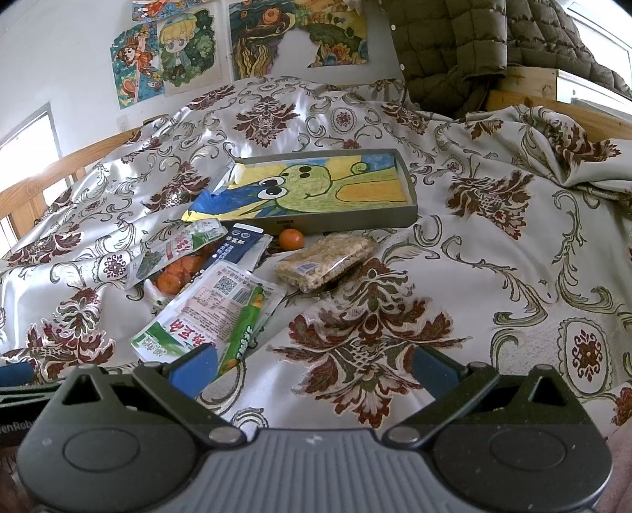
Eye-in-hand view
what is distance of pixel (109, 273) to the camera Close to 379 millimeters.
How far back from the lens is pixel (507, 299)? Estimated at 269 millimeters.
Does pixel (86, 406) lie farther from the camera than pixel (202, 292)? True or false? False.
